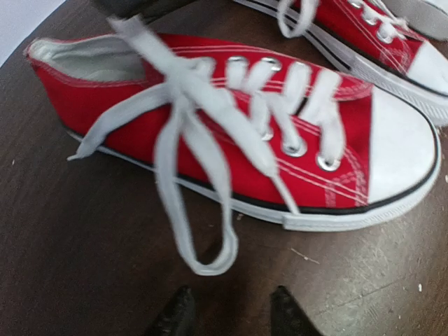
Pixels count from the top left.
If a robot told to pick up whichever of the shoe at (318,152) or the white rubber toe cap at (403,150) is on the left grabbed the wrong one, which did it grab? the white rubber toe cap
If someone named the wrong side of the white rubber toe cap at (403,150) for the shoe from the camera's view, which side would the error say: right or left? right
